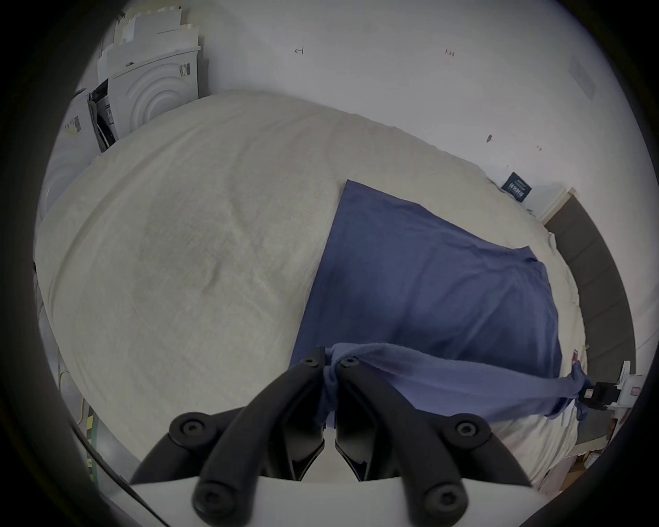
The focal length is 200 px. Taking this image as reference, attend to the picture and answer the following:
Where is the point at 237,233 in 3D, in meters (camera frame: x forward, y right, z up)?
(0.235, -0.122, 0.040)

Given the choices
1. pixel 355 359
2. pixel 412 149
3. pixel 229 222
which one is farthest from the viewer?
pixel 412 149

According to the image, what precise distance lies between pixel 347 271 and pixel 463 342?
0.610 feet

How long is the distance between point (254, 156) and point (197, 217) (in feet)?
0.58

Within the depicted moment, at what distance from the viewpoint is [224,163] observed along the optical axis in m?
0.30

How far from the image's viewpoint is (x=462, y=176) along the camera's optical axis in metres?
0.54

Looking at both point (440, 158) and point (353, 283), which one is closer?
point (353, 283)

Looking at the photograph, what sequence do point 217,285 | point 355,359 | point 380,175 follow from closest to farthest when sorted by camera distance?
point 355,359
point 217,285
point 380,175

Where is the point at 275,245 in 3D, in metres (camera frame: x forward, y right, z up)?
(0.238, -0.069, 0.024)

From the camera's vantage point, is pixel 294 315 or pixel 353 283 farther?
pixel 353 283

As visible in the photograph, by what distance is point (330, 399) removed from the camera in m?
0.08

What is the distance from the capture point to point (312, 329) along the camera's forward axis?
0.629 feet

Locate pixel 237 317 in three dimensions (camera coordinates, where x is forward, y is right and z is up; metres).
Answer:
(0.185, -0.098, -0.057)

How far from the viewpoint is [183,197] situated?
0.25 m

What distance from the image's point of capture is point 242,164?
31.1cm

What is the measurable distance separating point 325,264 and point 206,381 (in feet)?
0.61

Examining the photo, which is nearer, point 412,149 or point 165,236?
point 165,236

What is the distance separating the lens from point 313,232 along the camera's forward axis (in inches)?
10.22

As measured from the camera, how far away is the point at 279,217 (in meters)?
0.26

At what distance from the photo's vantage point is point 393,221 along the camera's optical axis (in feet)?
0.98

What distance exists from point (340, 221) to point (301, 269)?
95mm

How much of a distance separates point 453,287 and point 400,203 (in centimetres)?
17.1

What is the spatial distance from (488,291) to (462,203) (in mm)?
261
